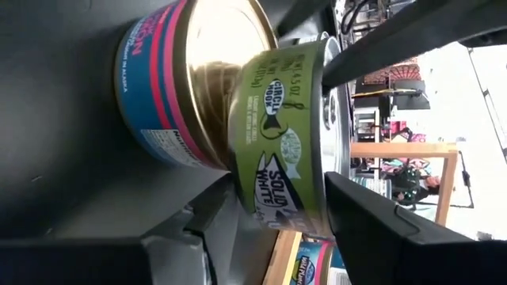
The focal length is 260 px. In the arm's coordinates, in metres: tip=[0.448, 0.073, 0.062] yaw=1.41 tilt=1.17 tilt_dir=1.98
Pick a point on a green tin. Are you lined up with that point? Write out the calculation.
Green tin: pixel (282, 135)
Going straight down, the gripper lands at: (170, 184)
Gap right in the picture: about -0.026 m (measured in the arm's xy plane; from this camera angle, the point appears right of the landing spot)
Gap up in the picture: about 0.016 m
Picture right, in the arm's axes = (cos(yaw), sin(yaw)) = (cos(1.41), sin(1.41)) = (0.160, 0.987)
Picture up, in the arm's axes = (-sin(yaw), cos(yaw)) = (-0.987, 0.160)
Move = gap right * picture right + gap up * picture up = -0.026 * (0.160, 0.987) + 0.016 * (-0.987, 0.160) = (-0.020, -0.023) m
Target = tip + move = (0.448, 0.073) + (-0.020, -0.023) = (0.428, 0.050) m
Distance to move = sqrt((-0.020)^2 + (-0.023)^2) = 0.030 m
Lined up (within 0.02 m)? 0.030 >= 0.02, so no
